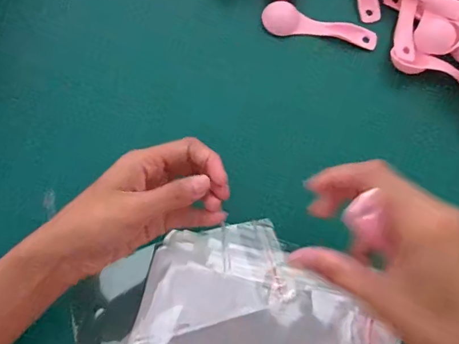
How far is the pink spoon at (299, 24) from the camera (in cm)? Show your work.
Edge pixels: (261, 17), (375, 34)
Physical size across the view ~ 11.6 cm
Apparent size = sqrt((375 - 261)**2 + (34 - 17)**2) = 115 px
Focal length ~ 430 px
Distance from the camera = focal length * physical size / apparent size = 430 * 11.6 / 115 = 43.4 cm
